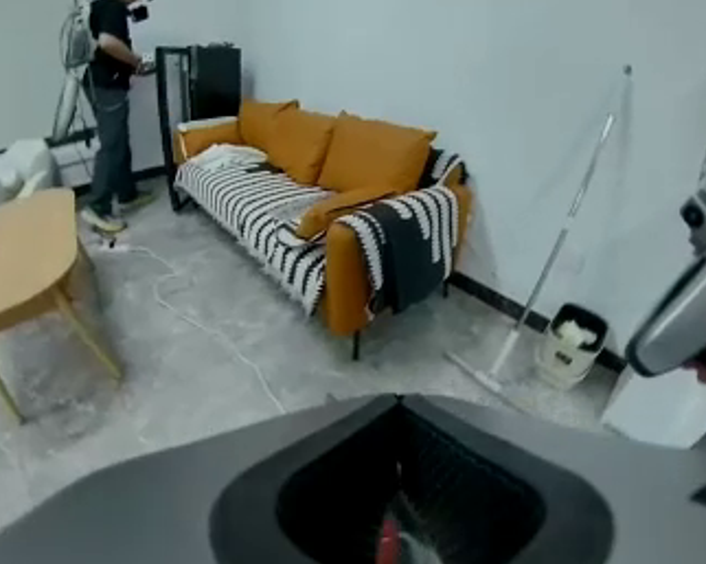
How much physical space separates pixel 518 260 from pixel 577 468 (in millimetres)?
1353

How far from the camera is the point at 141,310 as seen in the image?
137.5cm

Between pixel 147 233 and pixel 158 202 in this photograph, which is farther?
pixel 158 202

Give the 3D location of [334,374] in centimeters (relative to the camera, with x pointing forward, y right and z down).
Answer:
(117.0, -6.8, 32.5)

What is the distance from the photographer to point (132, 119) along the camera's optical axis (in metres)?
2.28

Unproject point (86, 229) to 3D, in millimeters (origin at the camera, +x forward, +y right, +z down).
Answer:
(1890, -1756, -293)

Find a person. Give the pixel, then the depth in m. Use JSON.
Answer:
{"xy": [121, 95], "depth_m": 1.675}

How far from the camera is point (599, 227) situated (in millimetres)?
953

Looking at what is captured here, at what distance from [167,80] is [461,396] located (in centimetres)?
227.9

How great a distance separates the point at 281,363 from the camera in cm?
120.1

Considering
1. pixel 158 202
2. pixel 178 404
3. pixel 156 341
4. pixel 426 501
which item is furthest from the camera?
pixel 158 202

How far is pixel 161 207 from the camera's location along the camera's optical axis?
7.090 ft

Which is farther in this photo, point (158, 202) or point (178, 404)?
point (158, 202)

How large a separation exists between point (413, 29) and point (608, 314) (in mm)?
1420

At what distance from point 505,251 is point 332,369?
83.8cm

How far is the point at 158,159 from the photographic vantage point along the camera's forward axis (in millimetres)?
2572

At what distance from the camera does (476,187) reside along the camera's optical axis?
4.169ft

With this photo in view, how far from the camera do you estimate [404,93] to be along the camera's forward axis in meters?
1.34
